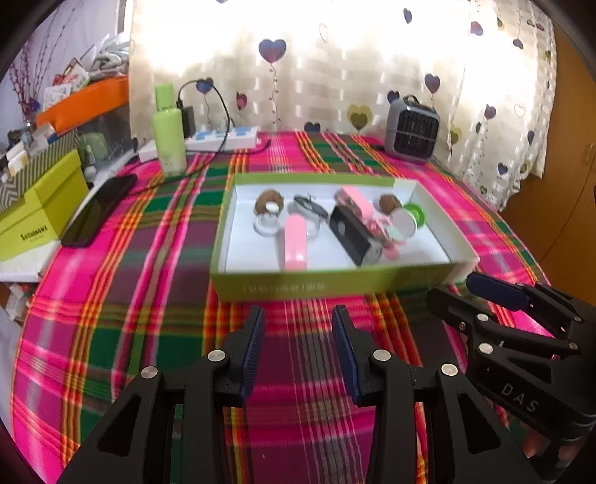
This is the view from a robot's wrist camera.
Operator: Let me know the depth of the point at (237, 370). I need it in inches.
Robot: 2.9 in.
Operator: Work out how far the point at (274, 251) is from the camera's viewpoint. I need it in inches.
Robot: 8.3 in.
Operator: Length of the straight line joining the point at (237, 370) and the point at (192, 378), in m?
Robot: 0.017 m.
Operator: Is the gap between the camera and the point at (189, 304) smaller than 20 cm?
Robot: Yes.
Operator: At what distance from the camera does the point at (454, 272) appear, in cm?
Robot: 17.9 cm.
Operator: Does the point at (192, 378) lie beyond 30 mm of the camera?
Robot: Yes.
